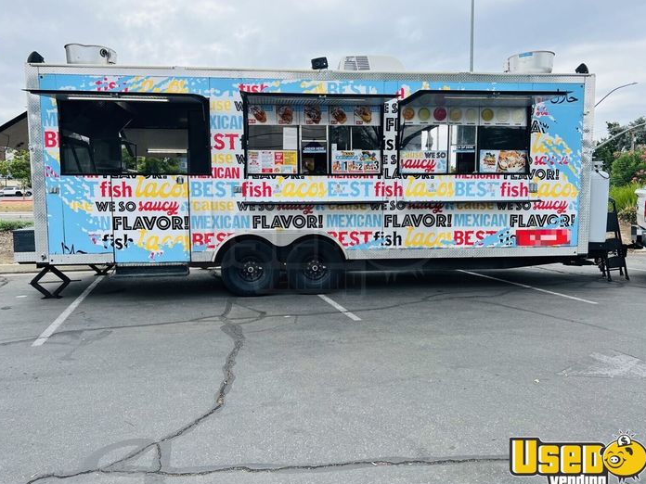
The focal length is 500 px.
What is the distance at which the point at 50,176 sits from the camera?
7.43 m

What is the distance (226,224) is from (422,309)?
3256 mm

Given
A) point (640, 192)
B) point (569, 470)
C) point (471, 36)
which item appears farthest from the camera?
point (471, 36)

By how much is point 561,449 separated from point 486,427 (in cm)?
49

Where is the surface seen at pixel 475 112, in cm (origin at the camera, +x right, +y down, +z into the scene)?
(247, -210, 817)

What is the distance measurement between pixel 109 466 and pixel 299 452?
119 centimetres

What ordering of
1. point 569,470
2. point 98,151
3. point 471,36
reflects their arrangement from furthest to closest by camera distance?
point 471,36
point 98,151
point 569,470

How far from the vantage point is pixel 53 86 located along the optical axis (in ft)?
24.1

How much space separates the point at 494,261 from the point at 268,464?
21.7 ft

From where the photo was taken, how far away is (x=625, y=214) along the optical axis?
19.0m

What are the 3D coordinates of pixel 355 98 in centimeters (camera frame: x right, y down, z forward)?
(51, -222, 780)

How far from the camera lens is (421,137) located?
813 centimetres

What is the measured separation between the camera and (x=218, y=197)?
7805 mm

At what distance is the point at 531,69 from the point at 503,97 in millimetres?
859

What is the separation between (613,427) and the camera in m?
3.67

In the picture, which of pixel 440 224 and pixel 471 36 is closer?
pixel 440 224

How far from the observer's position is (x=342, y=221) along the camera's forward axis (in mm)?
8129

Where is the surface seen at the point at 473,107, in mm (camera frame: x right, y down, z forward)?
(2432, -2179, 8142)

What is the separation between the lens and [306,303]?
25.4 feet

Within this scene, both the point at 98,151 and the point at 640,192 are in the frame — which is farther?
the point at 640,192

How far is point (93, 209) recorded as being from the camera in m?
7.57

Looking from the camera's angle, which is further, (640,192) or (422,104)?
(640,192)

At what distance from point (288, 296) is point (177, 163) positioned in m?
2.74
